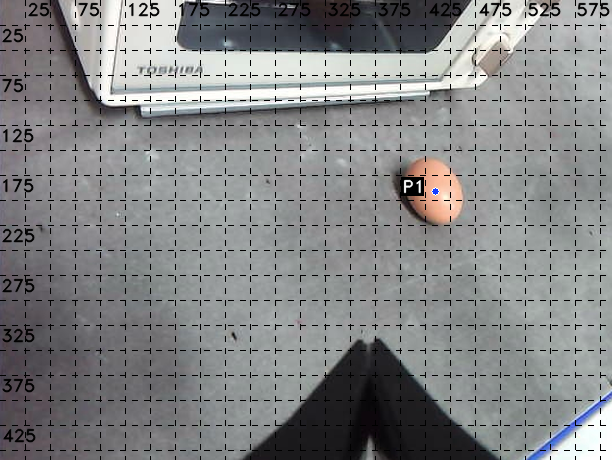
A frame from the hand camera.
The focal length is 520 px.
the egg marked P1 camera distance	42.9 cm
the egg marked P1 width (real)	4.8 cm
